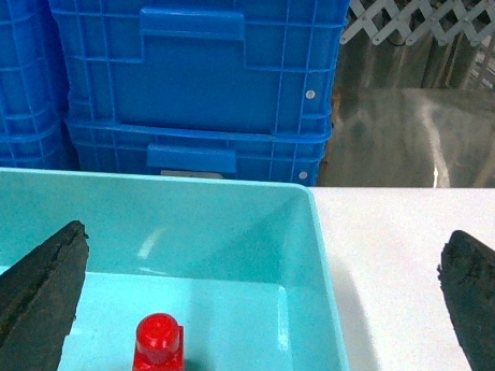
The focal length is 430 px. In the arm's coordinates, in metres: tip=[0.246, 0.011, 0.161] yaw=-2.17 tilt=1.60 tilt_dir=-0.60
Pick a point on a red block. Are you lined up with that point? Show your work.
Red block: pixel (159, 352)
Going straight down, the gripper lands: below the image
Offset right in the image ~ -0.046 m
Offset up in the image ~ 0.084 m
Image right, in the arm's axes = (cos(yaw), sin(yaw)) = (cos(-2.17), sin(-2.17)) = (-0.564, -0.826)
Image up, in the arm's axes = (-sin(yaw), cos(yaw)) = (0.826, -0.564)
Move = offset right * image right + offset up * image up = -0.046 * (-0.564, -0.826) + 0.084 * (0.826, -0.564) = (0.095, -0.009) m
New position = tip + move = (0.246, 0.011) + (0.095, -0.009) = (0.341, 0.002) m
Distance to move = sqrt(0.095**2 + (-0.009)**2) = 0.095 m
Lined up (within 0.02 m)? 0.095 >= 0.02, so no
